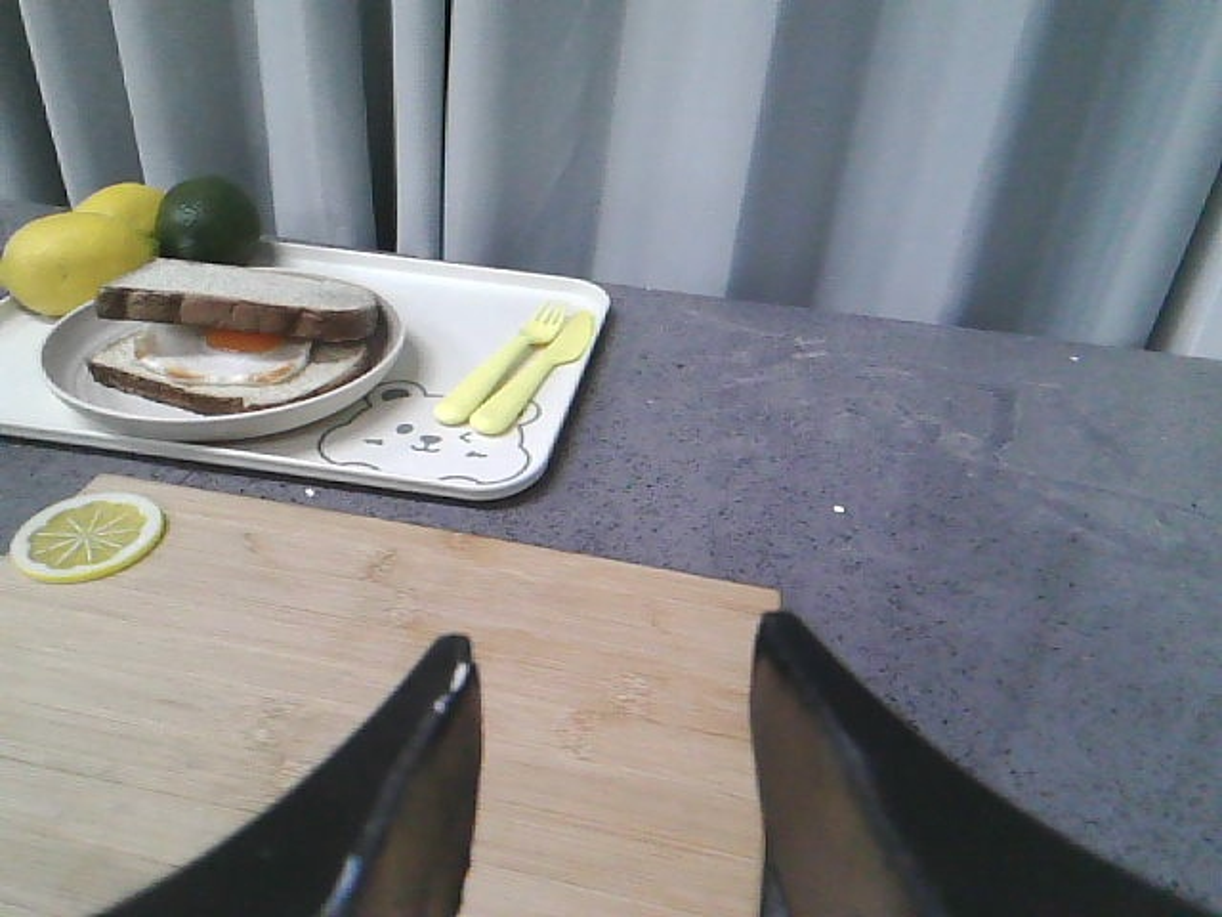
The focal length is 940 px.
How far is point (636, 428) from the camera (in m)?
0.545
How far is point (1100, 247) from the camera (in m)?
0.683
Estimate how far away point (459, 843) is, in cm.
9.5
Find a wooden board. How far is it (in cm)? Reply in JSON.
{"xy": [180, 686], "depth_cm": 34.8}
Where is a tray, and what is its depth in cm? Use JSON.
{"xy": [388, 444], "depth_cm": 51.0}
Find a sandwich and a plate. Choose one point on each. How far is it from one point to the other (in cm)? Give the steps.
Sandwich: at (226, 339), depth ~ 53.2 cm
Plate: at (83, 333), depth ~ 54.6 cm
Offset in the image plane ~ 8.7 cm
Depth offset = 54.6 - 53.2 = 1.4 cm
Total distance = sqrt(offset in the image plane**2 + depth offset**2) = sqrt(8.7**2 + 1.4**2) = 8.8 cm
